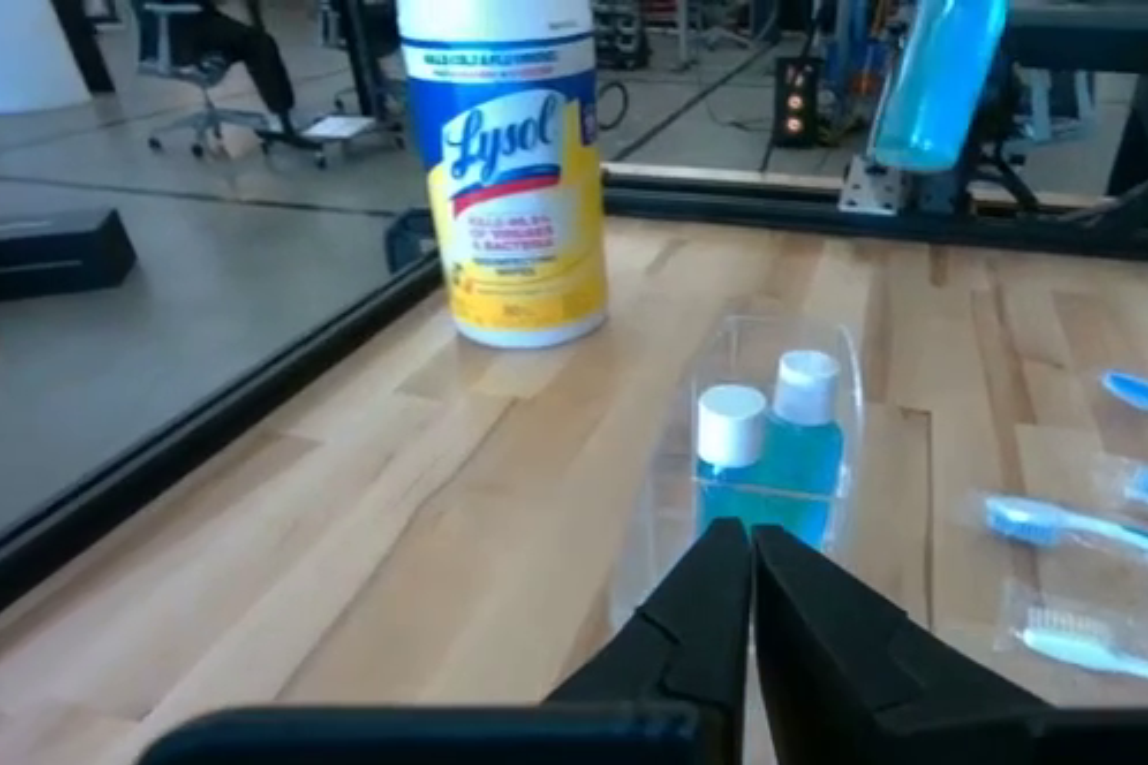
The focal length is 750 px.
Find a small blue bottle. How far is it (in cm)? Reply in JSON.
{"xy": [803, 434], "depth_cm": 24.4}
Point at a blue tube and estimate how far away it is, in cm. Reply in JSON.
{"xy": [937, 88], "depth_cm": 43.5}
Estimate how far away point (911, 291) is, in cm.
55.6
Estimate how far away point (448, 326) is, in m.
0.51
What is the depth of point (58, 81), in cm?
423.1
